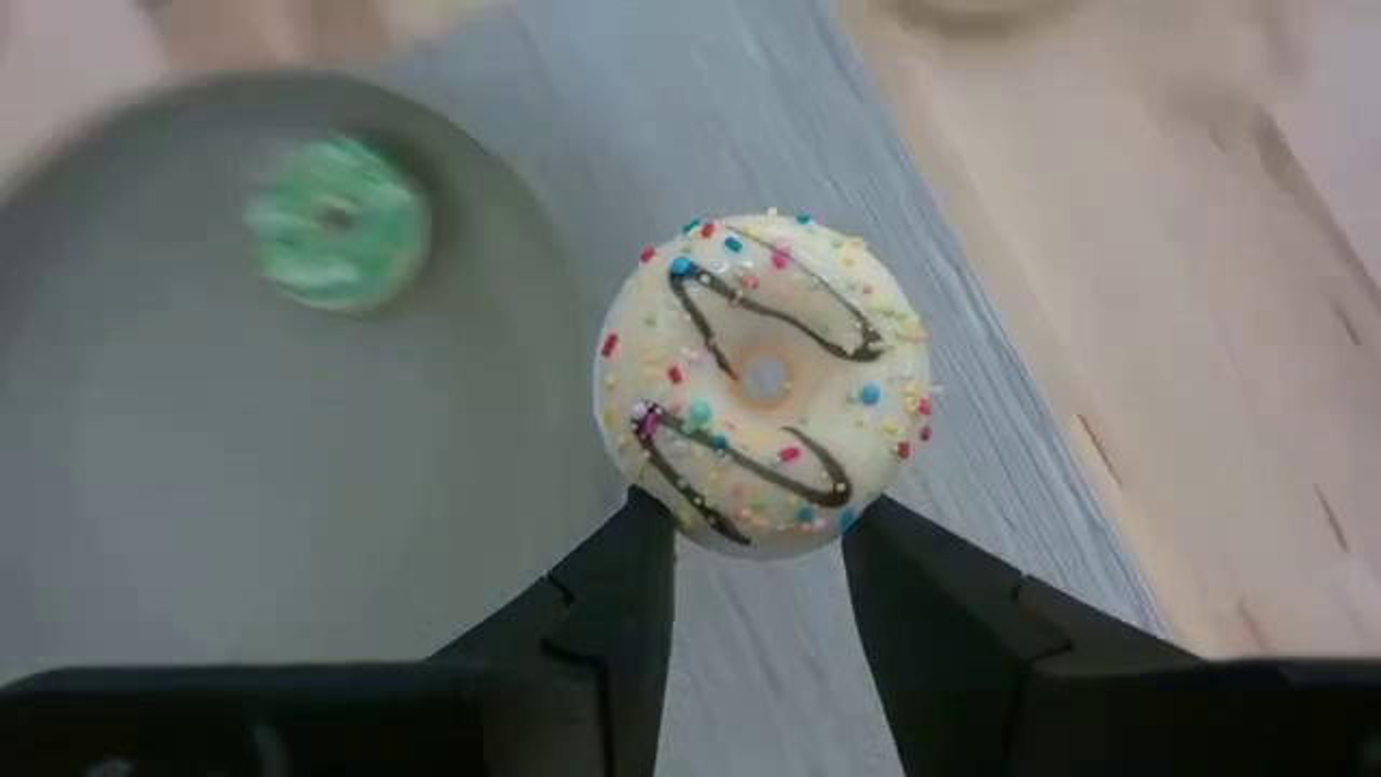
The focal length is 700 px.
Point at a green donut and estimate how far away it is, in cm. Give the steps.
Location: (337, 219)
Edge pixels: (276, 175), (404, 285)
Apparent span = sqrt((404 - 276)**2 + (285 - 175)**2) = 169 px
Actual span ~ 4.9 cm
Distance = focal length * actual span / apparent span = 700 * 4.9 / 169 = 20.3 cm
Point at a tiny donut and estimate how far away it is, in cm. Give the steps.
Location: (764, 357)
Edge pixels: (642, 256), (878, 492)
Apparent span = sqrt((878 - 642)**2 + (492 - 256)**2) = 334 px
Actual span ~ 4.8 cm
Distance = focal length * actual span / apparent span = 700 * 4.8 / 334 = 10.1 cm
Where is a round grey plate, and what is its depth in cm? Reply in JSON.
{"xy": [298, 478], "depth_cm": 20.1}
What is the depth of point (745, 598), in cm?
19.5
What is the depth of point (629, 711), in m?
0.070
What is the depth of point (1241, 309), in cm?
19.9
